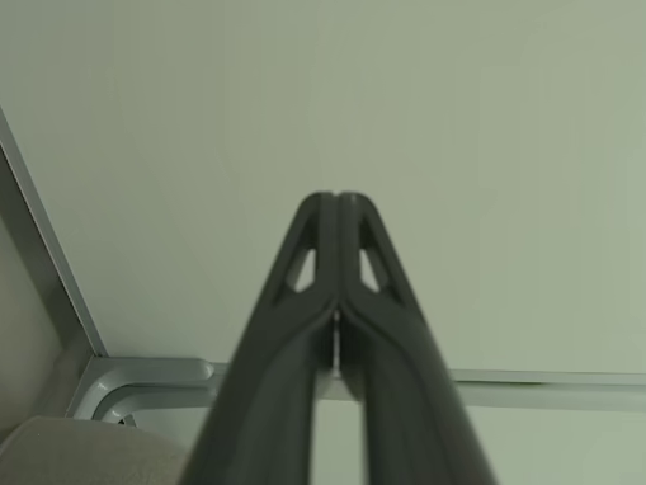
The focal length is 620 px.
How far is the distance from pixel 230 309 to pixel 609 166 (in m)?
0.492

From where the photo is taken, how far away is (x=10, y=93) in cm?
63.9

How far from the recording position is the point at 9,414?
32.17 inches

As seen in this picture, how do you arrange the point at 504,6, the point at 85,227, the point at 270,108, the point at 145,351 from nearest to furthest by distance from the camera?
1. the point at 504,6
2. the point at 270,108
3. the point at 85,227
4. the point at 145,351

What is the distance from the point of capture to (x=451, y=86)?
590 mm

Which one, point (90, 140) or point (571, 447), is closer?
point (90, 140)

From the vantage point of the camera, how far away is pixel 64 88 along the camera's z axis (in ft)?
2.064

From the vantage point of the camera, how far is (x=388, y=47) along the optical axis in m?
0.569

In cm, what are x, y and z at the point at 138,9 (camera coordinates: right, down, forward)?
(-17.5, -22.3, 56.5)

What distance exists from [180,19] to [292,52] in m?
0.111

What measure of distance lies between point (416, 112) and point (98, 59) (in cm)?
32.8

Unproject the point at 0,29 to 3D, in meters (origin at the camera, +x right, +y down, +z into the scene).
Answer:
(-0.323, -0.214, 0.592)

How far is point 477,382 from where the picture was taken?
2.886 ft

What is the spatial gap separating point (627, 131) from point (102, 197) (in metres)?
0.578

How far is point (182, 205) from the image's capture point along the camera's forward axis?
2.360ft

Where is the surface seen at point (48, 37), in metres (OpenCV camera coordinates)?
(-0.274, -0.205, 0.593)

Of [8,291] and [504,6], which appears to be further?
[8,291]

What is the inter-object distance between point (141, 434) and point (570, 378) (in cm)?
56.3

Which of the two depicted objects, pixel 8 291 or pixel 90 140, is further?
pixel 8 291

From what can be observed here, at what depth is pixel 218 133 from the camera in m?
0.651

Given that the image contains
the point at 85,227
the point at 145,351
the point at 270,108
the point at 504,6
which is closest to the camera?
the point at 504,6

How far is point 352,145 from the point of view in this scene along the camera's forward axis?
646 millimetres

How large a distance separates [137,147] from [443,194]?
34.2 cm
